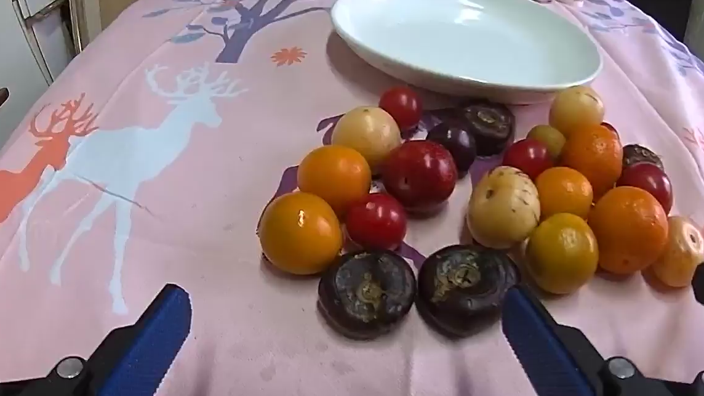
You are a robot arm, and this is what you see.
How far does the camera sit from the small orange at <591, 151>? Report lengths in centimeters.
Depth: 18.5 cm.
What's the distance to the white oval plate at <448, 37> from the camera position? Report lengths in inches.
It's roughly 13.7 in from the lens.
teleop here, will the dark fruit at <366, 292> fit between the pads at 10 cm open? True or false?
True.
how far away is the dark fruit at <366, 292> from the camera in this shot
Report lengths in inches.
About 6.0 in.
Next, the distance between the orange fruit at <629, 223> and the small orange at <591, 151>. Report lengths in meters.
Just about 0.055 m.
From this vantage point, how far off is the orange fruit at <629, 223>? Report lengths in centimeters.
Close to 14.5 cm.
